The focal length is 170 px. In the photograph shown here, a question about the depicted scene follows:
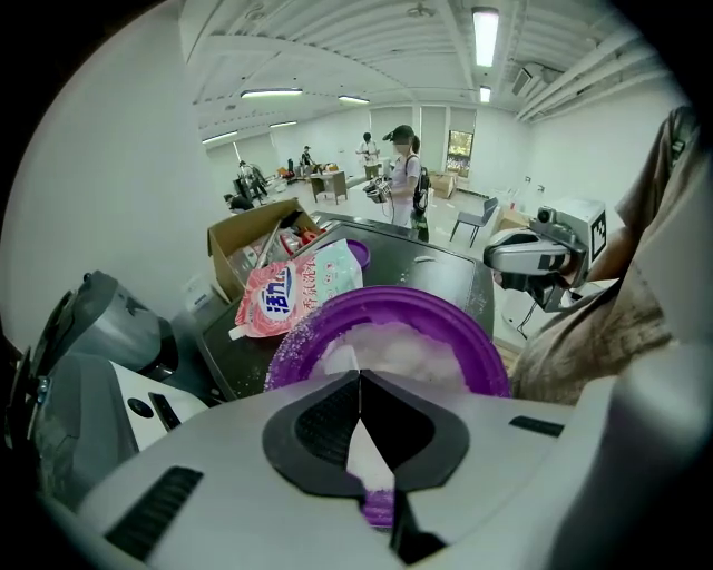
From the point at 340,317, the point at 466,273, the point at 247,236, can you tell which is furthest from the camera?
the point at 247,236

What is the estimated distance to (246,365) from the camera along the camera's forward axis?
0.263 metres

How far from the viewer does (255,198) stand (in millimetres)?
4501

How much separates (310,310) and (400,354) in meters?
0.186

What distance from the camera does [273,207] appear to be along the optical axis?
80.9cm

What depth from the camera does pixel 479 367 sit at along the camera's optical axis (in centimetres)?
10.5

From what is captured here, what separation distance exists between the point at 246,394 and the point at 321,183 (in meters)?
4.828

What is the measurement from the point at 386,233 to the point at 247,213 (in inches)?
26.27

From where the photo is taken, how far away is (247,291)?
378mm

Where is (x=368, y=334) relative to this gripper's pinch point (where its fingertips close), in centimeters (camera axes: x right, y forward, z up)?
(0.6, 6.3, 0.5)

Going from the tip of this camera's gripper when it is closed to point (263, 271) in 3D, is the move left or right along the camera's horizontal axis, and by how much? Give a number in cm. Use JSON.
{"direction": "left", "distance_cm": 24.6}

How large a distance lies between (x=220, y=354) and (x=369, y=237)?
50.4 centimetres

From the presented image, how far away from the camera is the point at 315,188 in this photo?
3.977 metres

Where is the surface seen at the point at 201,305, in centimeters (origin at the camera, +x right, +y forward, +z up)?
(-73.4, 63.4, -8.1)

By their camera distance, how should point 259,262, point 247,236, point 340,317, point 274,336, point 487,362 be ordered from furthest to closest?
point 247,236 > point 259,262 > point 274,336 > point 340,317 > point 487,362

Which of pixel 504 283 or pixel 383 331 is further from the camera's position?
pixel 504 283

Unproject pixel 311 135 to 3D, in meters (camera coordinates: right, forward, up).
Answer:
(-1.407, 4.202, 4.939)

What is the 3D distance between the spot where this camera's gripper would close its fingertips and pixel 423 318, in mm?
74

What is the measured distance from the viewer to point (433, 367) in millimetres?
143

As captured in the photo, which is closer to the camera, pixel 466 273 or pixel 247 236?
pixel 466 273

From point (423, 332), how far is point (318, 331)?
0.102 metres

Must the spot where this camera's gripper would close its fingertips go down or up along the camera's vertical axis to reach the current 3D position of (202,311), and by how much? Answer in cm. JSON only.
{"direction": "down", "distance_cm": 5.5}

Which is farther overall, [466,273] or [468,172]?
[468,172]

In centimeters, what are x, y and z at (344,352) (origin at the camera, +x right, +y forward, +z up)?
(-1.0, 16.2, -6.4)

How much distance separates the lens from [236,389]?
0.759 feet

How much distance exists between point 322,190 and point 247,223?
13.383 ft

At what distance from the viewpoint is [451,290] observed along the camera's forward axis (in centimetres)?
34.7
